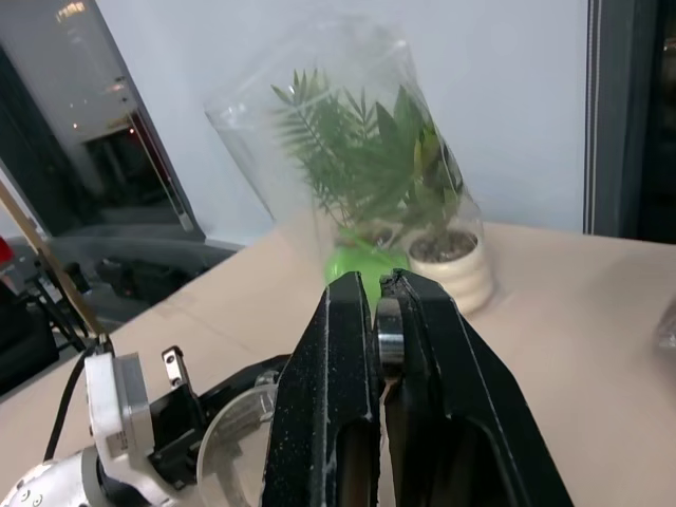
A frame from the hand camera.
distance from camera to the spot at pixel (251, 153) = 39.9 centimetres.
the spot at pixel (606, 162) range from camera = 62.6 centimetres.
the spot at pixel (105, 387) vs the spot at pixel (380, 252) closest = The spot at pixel (105, 387).
the spot at pixel (326, 139) z-depth = 37.9 centimetres.
depth to the spot at pixel (363, 195) = 39.7 centimetres.
the spot at pixel (567, 69) depth value = 60.0 centimetres.
spatial distance the spot at pixel (326, 139) to the spot at pixel (380, 252) = 12.8 centimetres.
